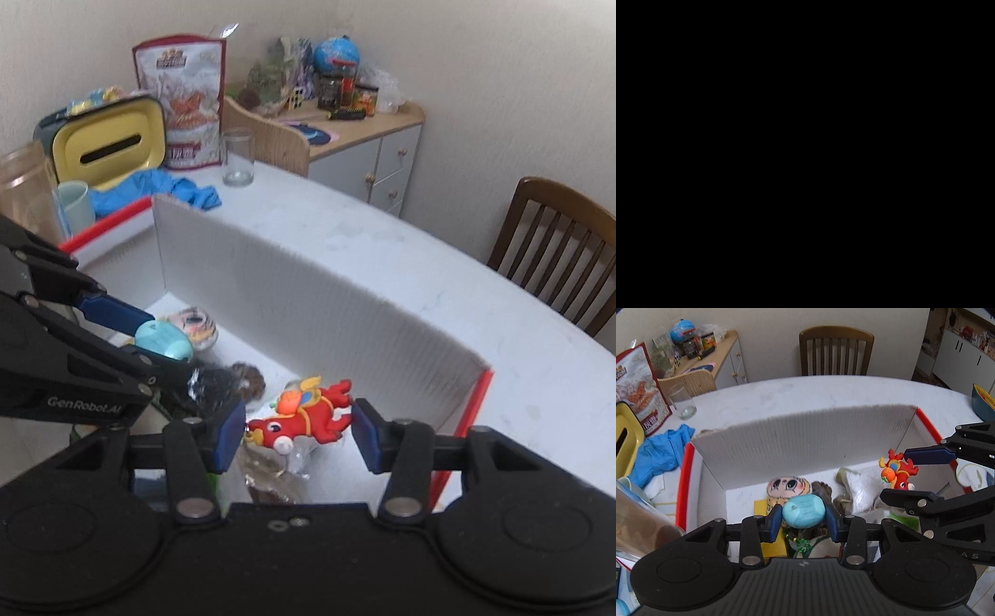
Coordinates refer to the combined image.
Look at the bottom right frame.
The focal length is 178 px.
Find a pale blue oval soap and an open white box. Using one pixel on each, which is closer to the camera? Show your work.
Pale blue oval soap: pixel (803, 514), depth ≈ 13.6 cm
Open white box: pixel (805, 435), depth ≈ 19.7 cm
Compare the depths: 13.6 < 19.7
Answer: pale blue oval soap
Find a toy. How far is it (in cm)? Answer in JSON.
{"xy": [897, 474], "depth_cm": 15.4}
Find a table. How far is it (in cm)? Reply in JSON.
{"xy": [805, 390], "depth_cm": 38.6}
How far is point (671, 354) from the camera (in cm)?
43.7
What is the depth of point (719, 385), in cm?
45.6
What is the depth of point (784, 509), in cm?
14.3
